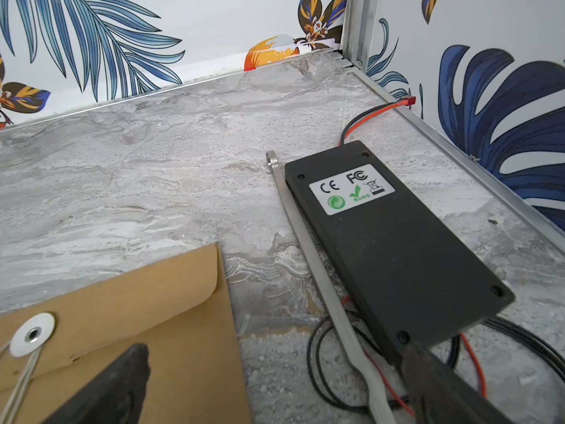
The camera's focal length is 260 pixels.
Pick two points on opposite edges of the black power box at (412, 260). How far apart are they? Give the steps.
Actual size ≈ 14.5 cm
Opposite edges: (346, 144), (454, 335)
Size in pixels = √((454 − 346)² + (335 − 144)²) = 219 px
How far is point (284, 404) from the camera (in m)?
0.133
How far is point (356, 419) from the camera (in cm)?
12.7
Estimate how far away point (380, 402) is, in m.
0.128
